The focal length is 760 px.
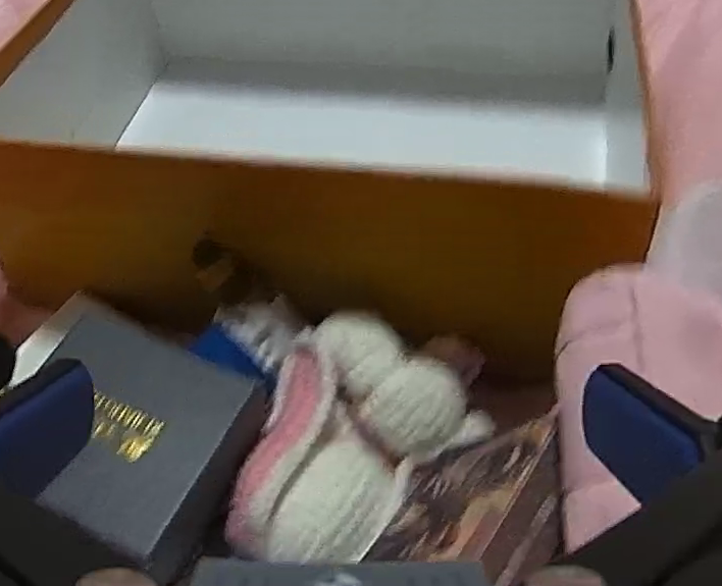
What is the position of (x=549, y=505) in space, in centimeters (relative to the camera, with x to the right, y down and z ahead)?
(5.4, 6.3, 21.0)

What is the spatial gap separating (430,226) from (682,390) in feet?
0.345

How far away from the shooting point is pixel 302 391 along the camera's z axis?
0.264 metres

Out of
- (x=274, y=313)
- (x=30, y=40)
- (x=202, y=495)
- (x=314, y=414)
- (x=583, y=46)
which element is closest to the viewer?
(x=202, y=495)

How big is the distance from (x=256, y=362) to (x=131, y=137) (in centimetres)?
22.7

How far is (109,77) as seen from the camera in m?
0.432

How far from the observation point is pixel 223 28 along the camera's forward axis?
1.547 ft

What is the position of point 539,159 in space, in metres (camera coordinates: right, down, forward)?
(0.101, -0.074, 0.417)

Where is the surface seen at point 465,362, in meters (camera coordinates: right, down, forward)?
(0.041, 0.028, 0.296)

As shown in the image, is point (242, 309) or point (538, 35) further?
point (538, 35)

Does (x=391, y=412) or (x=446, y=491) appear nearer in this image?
(x=446, y=491)

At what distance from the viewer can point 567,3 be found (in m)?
0.409

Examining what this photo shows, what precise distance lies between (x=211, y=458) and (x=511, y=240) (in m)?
0.126

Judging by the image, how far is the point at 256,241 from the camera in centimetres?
29.4

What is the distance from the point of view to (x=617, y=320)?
0.209 metres

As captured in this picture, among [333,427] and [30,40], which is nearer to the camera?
[333,427]

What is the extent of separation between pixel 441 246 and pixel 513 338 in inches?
2.31

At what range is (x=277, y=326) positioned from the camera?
29.9cm

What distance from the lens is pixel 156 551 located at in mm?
215

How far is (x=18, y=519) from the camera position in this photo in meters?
0.068

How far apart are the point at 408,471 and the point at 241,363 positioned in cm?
7.8

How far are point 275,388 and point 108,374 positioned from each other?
0.217 feet

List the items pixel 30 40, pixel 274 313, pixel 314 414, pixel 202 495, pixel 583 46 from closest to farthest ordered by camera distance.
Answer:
pixel 202 495, pixel 314 414, pixel 274 313, pixel 30 40, pixel 583 46
